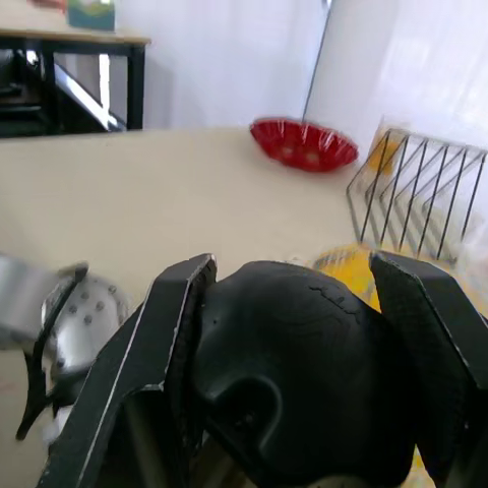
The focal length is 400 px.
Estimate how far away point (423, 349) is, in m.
0.07
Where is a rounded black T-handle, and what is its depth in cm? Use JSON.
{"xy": [285, 377], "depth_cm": 6.3}
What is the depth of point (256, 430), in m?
0.06
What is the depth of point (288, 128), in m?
1.01
